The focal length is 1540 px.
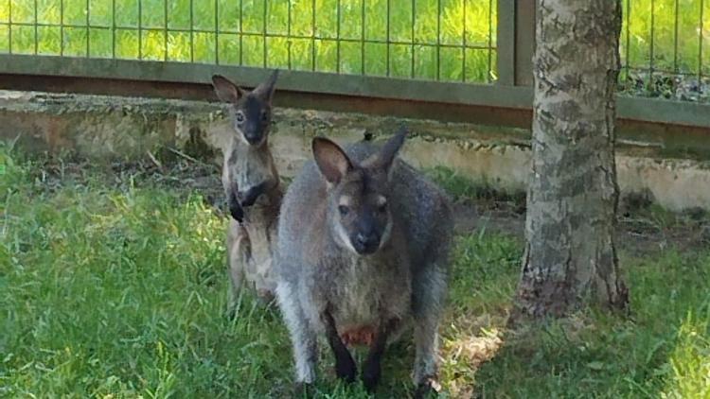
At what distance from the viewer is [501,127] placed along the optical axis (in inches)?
306

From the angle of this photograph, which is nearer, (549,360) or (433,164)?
(549,360)

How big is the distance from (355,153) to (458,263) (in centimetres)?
118

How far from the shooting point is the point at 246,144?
6566mm

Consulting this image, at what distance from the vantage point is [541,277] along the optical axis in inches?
224

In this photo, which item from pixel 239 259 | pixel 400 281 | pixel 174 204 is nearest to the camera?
pixel 400 281

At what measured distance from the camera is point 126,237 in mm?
6980

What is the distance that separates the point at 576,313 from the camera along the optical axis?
563cm

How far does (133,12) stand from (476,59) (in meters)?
2.15

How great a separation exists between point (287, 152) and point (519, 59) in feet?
4.32

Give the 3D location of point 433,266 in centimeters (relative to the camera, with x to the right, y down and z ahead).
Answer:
(27, 23, 541)

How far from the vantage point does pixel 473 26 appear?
7953 millimetres

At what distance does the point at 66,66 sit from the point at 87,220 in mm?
1523

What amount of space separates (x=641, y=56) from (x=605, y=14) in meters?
2.30

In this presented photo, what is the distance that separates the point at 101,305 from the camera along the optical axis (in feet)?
19.2

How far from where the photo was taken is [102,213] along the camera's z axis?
24.2 ft

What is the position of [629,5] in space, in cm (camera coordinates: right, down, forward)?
(132, -94, 744)

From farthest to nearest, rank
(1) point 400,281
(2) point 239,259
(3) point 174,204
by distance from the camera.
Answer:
(3) point 174,204 → (2) point 239,259 → (1) point 400,281

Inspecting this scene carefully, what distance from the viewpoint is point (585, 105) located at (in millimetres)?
5465

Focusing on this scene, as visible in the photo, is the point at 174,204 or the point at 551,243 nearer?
the point at 551,243

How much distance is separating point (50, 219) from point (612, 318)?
9.33 ft

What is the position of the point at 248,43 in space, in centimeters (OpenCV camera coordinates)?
(-58, -85, 840)

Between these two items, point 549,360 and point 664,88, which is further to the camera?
point 664,88
